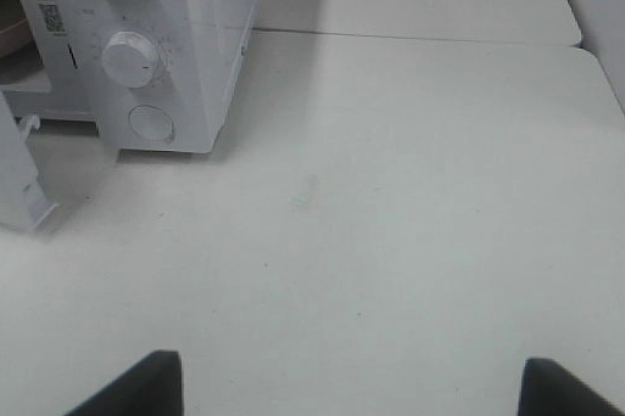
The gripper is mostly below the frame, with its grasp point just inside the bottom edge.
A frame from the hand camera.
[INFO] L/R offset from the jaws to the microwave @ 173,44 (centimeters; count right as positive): -12.7
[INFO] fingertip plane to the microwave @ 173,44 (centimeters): 37.4
